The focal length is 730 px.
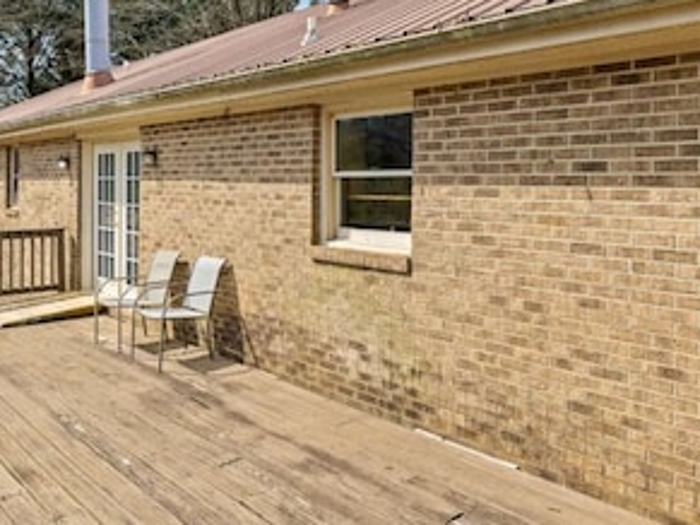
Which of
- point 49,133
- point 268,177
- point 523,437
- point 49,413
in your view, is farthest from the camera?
point 49,133

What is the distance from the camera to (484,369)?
4426 mm

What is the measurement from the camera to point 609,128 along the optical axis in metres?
3.67

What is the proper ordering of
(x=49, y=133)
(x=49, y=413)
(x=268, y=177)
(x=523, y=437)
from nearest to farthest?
(x=523, y=437) < (x=49, y=413) < (x=268, y=177) < (x=49, y=133)

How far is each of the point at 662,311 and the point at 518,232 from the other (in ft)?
3.02

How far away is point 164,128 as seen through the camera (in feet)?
25.4

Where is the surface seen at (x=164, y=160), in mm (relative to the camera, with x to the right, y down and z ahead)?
(-1994, -1116, 7741)

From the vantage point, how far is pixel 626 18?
3.10m

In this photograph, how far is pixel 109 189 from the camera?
9591 mm

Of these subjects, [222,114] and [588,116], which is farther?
[222,114]

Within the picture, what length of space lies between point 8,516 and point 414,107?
329cm

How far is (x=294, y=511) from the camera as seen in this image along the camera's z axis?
148 inches

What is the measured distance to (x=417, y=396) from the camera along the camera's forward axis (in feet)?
16.1

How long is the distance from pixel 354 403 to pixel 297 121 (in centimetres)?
228

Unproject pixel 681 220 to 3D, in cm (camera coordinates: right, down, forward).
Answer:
(157, -21, 343)

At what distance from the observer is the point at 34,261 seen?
1038cm

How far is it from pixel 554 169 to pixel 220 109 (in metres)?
3.75

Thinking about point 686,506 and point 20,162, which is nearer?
point 686,506

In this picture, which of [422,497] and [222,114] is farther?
[222,114]

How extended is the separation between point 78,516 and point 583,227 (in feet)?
9.65

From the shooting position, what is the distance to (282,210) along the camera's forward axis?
609 centimetres

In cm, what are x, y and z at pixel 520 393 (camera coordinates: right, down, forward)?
(97, 73, 423)

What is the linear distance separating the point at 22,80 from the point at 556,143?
83.1 feet
